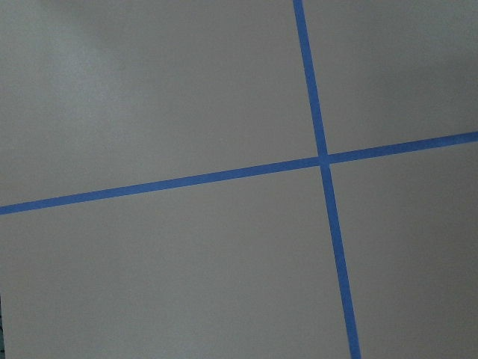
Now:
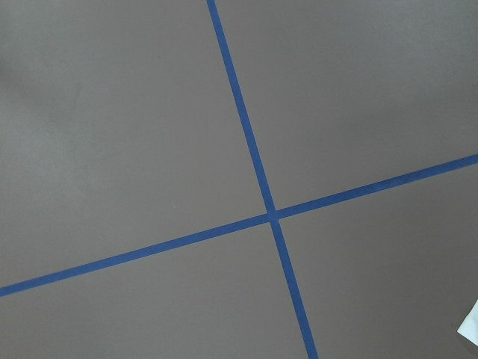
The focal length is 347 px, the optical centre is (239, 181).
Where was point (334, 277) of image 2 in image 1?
[380, 229]
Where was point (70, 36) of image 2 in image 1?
out of view
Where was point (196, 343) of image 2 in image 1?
[231, 276]
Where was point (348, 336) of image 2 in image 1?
[386, 289]
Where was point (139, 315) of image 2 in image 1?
[176, 242]
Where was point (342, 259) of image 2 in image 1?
[391, 212]
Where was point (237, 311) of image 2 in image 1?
[275, 250]
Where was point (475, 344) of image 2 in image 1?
out of view
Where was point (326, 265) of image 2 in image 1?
[374, 216]
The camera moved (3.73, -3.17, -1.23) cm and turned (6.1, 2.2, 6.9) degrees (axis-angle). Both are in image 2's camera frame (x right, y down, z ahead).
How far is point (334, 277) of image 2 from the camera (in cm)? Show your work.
Match in image 1: (380, 229)
Lens distortion: small
Corrected for the turn = (380, 229) rotated by (-6.1, -2.2, -6.9) degrees = (374, 250)
Shift in x = 374 - 334 = 40 px
Pixels from centre = 374 - 239 = 135 px
Depth = (focal length * move right - pixels from centre * move ahead) / shift = (347 * 3.73 - 135 * (-1.23)) / 40 = (1294.31 - (-166.05)) / 40 = 1460.36 / 40 = 36.5 cm
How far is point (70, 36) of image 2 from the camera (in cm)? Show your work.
Match in image 1: out of view, so can't triangulate
Depth ~ 45.8 cm
